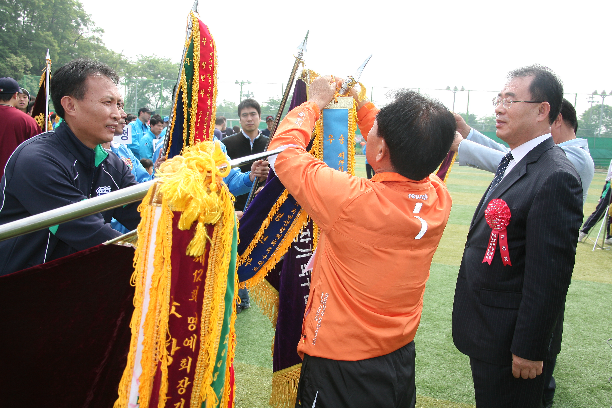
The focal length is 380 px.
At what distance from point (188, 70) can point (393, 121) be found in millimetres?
1301

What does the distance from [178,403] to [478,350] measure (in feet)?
4.42

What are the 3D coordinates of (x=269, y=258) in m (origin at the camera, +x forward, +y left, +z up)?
(1.86, 0.18, -0.27)

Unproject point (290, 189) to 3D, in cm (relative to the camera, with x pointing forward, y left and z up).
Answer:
(133, 5, 5)

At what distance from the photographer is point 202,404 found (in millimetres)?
1078

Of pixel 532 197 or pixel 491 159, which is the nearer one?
pixel 532 197

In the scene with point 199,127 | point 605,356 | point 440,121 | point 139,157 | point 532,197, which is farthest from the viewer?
point 139,157

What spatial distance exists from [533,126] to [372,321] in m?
1.27

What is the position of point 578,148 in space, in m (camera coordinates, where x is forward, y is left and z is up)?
(2.45, -1.78, 0.36)

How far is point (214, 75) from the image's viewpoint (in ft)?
6.90

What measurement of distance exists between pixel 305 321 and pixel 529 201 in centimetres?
110

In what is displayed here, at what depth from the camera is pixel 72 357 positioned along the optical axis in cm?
122

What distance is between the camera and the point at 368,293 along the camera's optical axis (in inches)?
50.8

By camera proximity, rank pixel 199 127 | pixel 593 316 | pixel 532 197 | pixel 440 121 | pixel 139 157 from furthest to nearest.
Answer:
1. pixel 139 157
2. pixel 593 316
3. pixel 199 127
4. pixel 532 197
5. pixel 440 121

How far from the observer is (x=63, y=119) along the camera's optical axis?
1708 millimetres

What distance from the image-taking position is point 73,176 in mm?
1621

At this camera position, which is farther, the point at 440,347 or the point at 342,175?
the point at 440,347

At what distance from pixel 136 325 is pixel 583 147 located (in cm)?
292

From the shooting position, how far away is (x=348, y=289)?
4.28 feet

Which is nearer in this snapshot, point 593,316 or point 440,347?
point 440,347

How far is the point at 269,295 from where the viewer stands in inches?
85.9

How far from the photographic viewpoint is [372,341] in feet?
4.27

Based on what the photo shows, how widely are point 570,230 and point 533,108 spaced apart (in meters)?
0.62
